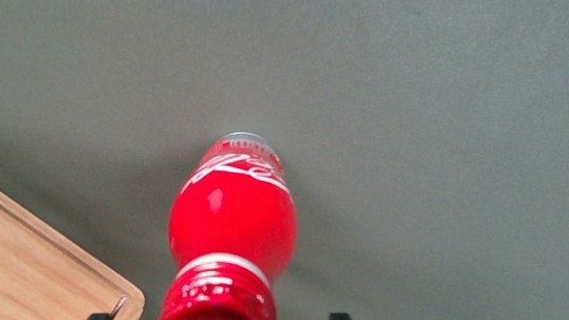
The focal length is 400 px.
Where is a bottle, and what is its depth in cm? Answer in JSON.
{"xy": [232, 218], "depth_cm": 13.3}
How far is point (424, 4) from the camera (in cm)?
24.2
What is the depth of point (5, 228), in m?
0.24
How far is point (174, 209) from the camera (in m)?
0.16
